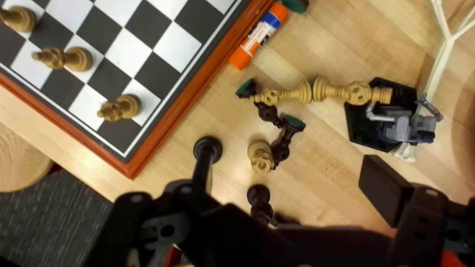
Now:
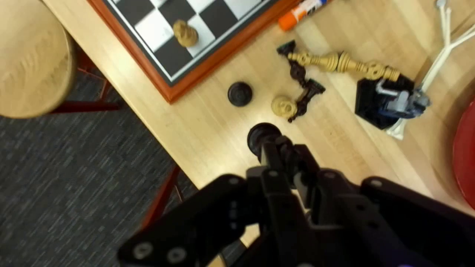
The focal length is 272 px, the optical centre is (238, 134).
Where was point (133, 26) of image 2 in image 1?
[67, 109]
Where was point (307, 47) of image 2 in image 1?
[272, 79]
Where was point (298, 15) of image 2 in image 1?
[249, 50]
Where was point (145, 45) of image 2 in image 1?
[85, 126]
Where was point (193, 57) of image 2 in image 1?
[141, 126]
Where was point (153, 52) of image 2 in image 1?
[96, 131]
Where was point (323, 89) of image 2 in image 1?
[302, 126]
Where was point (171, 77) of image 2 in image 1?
[124, 152]
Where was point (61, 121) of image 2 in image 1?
hidden
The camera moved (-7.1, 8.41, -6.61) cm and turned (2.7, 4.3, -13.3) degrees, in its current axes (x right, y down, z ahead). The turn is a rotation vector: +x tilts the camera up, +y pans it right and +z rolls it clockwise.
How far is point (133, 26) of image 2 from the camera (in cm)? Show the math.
Match in image 1: (67, 109)
Lens distortion: small
Corrected for the turn = (67, 109) rotated by (-2.7, -4.3, 13.3) degrees = (48, 78)
Parallax in x = 48 - 133 = -85 px
Pixels from centre = 48 - 238 = -190 px
Depth = (focal length · move right - pixels from centre · move ahead) / parallax = (272 · (-7.1) - (-190) · (-6.61)) / (-85) = (-1931.2 - 1255.9) / (-85) = -3187.1 / (-85) = 37.5 cm
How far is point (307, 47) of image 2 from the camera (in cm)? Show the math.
Match in image 1: (272, 79)
Lens distortion: small
Corrected for the turn = (272, 79) rotated by (-2.7, -4.3, 13.3) degrees = (261, 99)
Parallax in y = 99 - 47 = 52 px
Pixels from centre = 99 - 134 = -35 px
Depth = (focal length · move down - pixels from centre · move ahead) / parallax = (272 · 8.41 - (-35) · (-6.61)) / 52 = (2287.52 - 231.35) / 52 = 2056.17 / 52 = 39.5 cm
